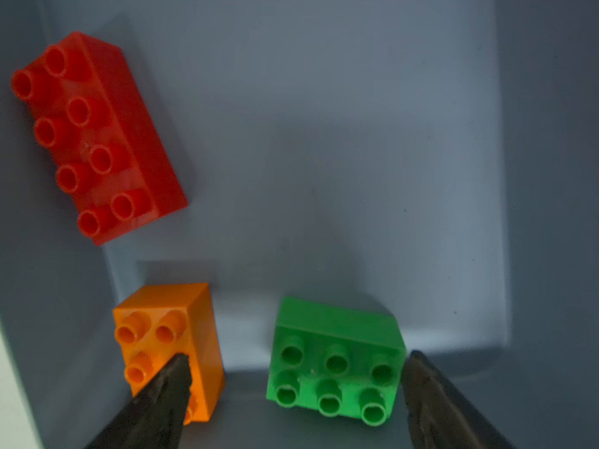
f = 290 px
hand lined up w/ the orange brick seen at (163,320) to within 0.02 meters? Return JSON.
=> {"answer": false}
Am I to the right of the green brick seen at (339,351), meaning I should slide left? Return JSON.
=> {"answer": false}
Let me know the depth of the green brick seen at (339,351). I need it in metres. No need to be exact. Return JSON.
=> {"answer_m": 0.10}
